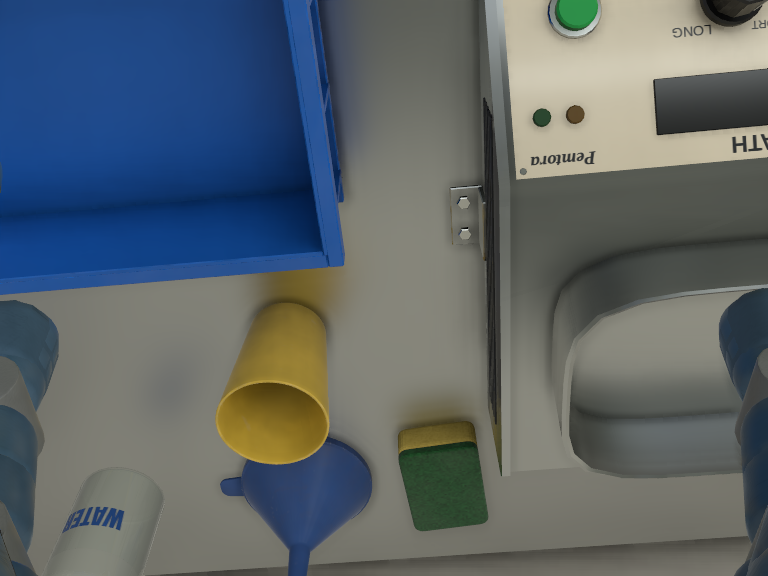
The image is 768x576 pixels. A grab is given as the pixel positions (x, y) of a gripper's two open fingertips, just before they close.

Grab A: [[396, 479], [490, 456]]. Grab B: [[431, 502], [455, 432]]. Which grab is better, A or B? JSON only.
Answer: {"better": "A", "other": "too_narrow"}

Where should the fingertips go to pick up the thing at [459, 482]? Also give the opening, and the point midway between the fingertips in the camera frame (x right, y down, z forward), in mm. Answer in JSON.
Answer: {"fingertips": [[392, 475], [493, 462]], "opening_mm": 87, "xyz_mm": [51, 156, 627]}

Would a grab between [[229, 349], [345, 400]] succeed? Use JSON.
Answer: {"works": true}

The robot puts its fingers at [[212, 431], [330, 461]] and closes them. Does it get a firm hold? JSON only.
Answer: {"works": false, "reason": "slips"}

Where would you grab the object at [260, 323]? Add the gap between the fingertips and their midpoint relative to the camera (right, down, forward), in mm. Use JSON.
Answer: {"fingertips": [[211, 382], [342, 403]], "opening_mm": 90, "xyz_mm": [-73, 72, 498]}

